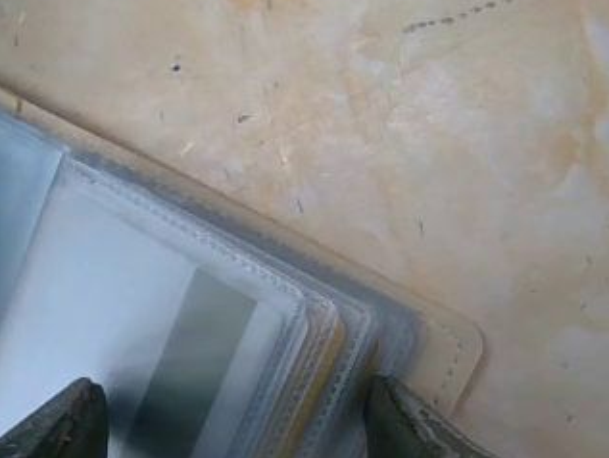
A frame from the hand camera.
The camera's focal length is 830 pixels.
Camera-to-point at [187, 87] range? Answer in a sentence. The photo places the point at [187, 87] at a depth of 6.3 inches.
I'm trying to figure out if the point at [362, 306] or the point at [127, 60] is closer to the camera. Which? Answer in a sentence. Weighing the point at [362, 306] against the point at [127, 60] for camera distance, the nearer is the point at [362, 306].
Find the distance between the point at [187, 87] and the point at [362, 306]. Answer in a sentence. The 3D distance between the point at [187, 87] and the point at [362, 306] comes to 2.2 inches.
What's the distance from my viewpoint to the point at [346, 168]? Answer in a sentence. In this image, the depth of the point at [346, 168] is roughly 6.0 inches.
Where along the depth axis is the point at [125, 339], counting from the camera? Answer in a sentence. The point at [125, 339] is at a depth of 5.7 inches.
Work out how far the point at [125, 339] is from the point at [346, 168]. Answer in a sentence. The segment joining the point at [125, 339] and the point at [346, 168] has a length of 2.0 inches.
